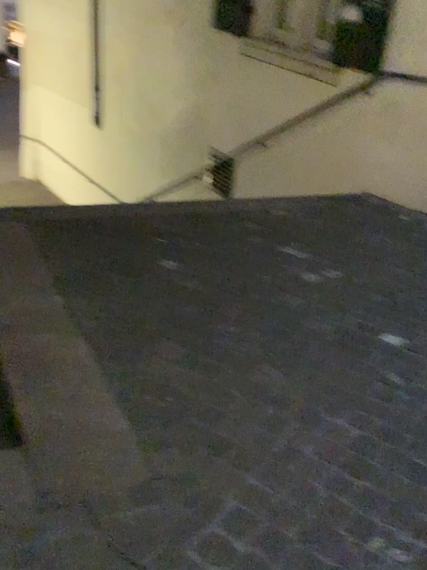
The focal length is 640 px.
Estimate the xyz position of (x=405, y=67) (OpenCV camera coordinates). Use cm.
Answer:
(131, -148, 429)

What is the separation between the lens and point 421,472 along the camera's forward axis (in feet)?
6.46

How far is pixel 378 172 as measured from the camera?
15.4 ft

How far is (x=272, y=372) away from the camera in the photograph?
2423mm

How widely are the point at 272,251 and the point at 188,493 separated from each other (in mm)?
1975

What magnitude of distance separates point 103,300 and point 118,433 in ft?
3.16

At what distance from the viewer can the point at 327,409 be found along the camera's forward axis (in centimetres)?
224

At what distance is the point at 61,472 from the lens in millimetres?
1871

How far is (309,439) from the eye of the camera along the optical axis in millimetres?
2077

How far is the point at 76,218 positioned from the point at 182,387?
73.5 inches

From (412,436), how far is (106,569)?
1116mm

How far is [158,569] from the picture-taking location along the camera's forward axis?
1562 millimetres

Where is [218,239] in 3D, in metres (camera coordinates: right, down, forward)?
(0.03, -0.26, 3.71)

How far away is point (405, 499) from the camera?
1.85 metres

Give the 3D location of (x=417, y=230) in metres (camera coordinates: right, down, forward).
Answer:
(1.33, -0.35, 4.08)

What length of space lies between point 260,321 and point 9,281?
1182mm

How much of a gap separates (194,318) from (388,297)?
3.30 feet

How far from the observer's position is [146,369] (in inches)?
94.1
